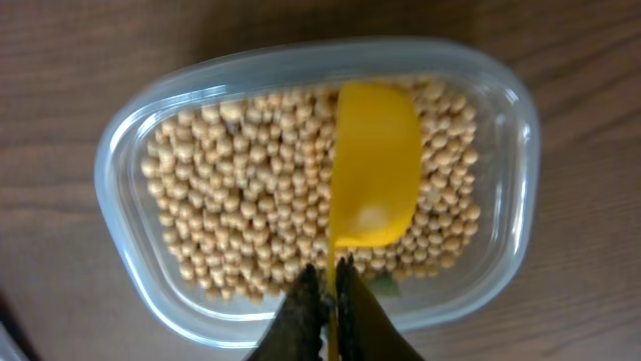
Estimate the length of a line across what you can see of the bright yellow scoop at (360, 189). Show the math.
Real size ≈ 3.4 cm
Opposite edges: (330, 187), (416, 195)
Size in the image = √((416 − 330)² + (195 − 187)²) = 86 px
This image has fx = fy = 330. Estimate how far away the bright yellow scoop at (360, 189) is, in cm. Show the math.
Depth = focal length × real size / size in the image = 330 × 3.4 / 86 = 13.0 cm
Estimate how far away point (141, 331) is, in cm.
24.0
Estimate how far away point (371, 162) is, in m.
0.120
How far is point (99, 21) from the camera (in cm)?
16.0
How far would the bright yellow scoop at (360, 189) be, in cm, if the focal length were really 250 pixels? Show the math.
Depth = focal length × real size / size in the image = 250 × 3.4 / 86 = 9.9 cm
